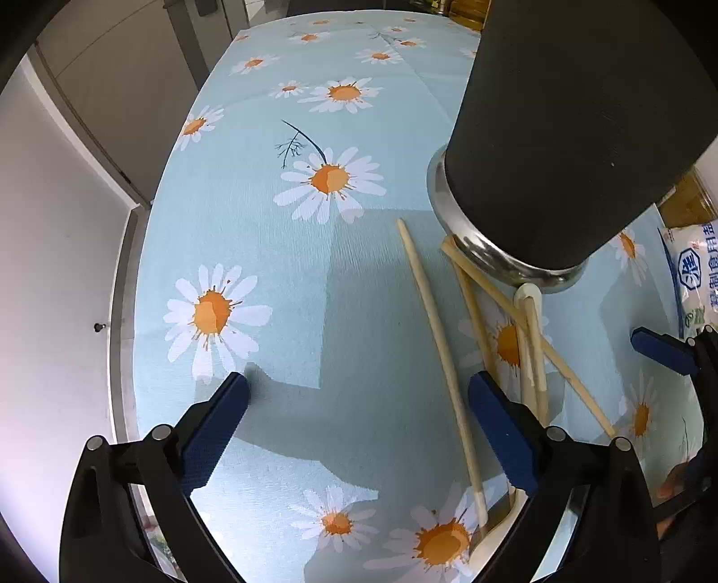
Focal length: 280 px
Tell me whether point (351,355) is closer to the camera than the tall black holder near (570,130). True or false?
False.
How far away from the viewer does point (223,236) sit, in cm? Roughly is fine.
About 14 centimeters.
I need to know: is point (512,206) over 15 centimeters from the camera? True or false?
False.
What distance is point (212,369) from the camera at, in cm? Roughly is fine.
About 11 centimeters.
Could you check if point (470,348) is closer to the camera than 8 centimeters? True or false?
False.
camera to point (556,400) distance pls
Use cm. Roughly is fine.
About 11 centimeters.
